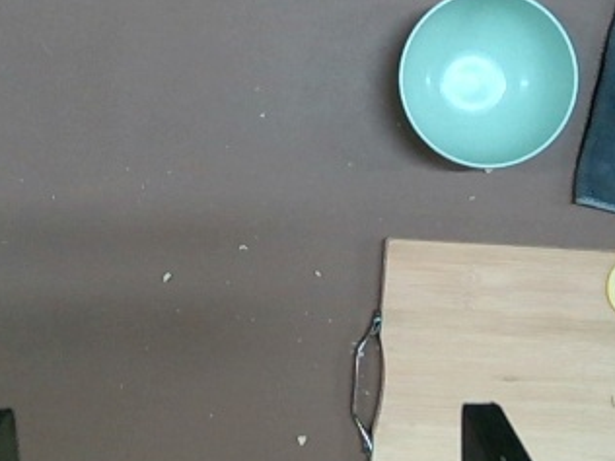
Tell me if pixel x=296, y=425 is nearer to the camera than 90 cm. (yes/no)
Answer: Yes.
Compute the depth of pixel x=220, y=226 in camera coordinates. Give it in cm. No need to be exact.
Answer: ~61 cm.
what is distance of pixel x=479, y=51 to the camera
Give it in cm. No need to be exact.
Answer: ~58 cm.
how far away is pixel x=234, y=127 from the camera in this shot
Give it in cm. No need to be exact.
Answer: ~60 cm.
